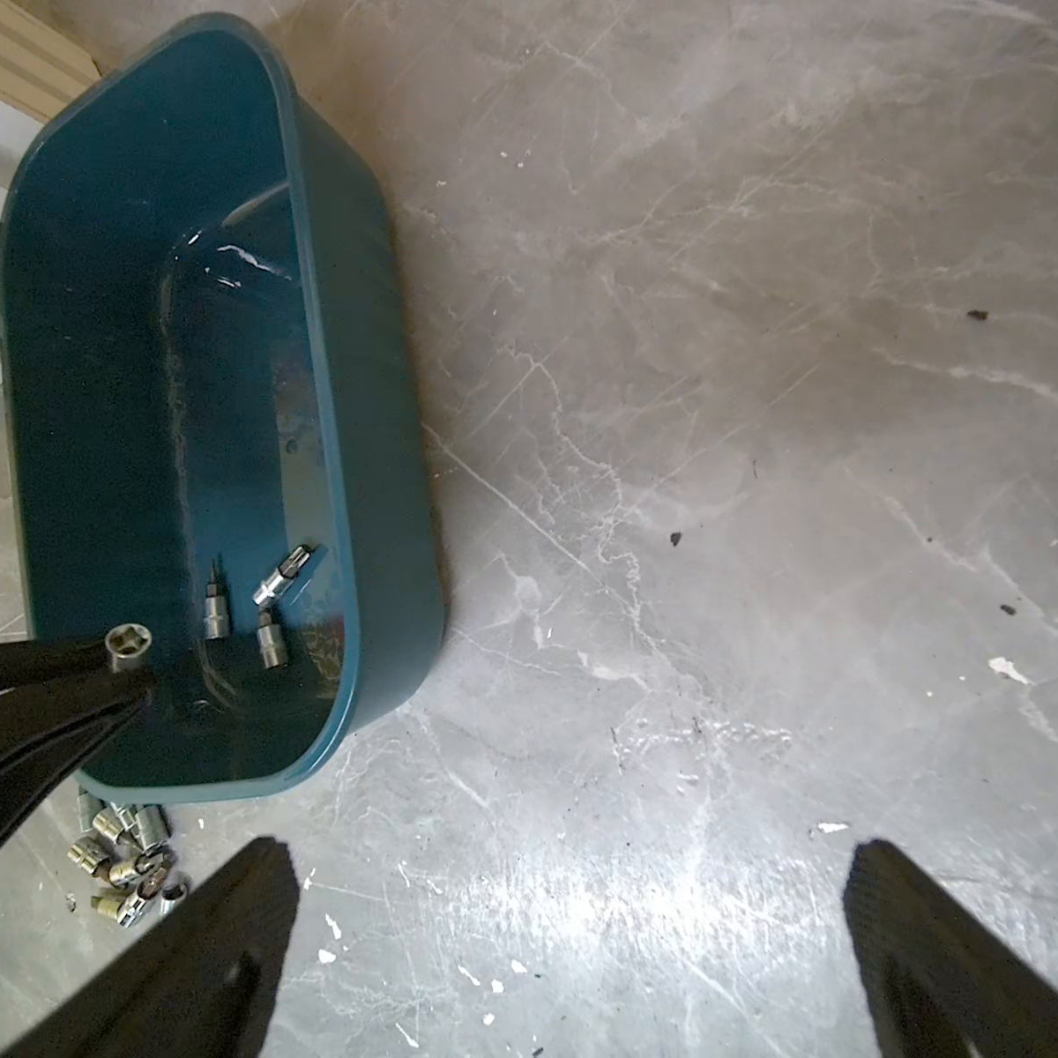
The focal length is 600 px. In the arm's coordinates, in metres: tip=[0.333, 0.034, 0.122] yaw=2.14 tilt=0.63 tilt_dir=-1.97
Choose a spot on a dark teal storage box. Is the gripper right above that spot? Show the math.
Dark teal storage box: pixel (209, 372)
Spot straight below the gripper: (691, 703)
Gap right in the picture ≈ -0.230 m
Gap up in the picture ≈ 0.128 m
Picture right, in the arm's axes = (cos(yaw), sin(yaw)) = (cos(2.14), sin(2.14)) = (-0.539, 0.842)
Picture up, in the arm's axes = (-sin(yaw), cos(yaw)) = (-0.842, -0.539)
Move = gap right × picture right + gap up × picture up = -0.230 × (-0.539, 0.842) + 0.128 × (-0.842, -0.539) = (0.016, -0.263) m
Target = tip + move = (0.333, 0.034) + (0.016, -0.263) = (0.349, -0.229) m
Length of the move = √(0.016² + (-0.263)²) = 0.263 m
Lined up (within 0.02 m)? 0.263 ≥ 0.02, so no
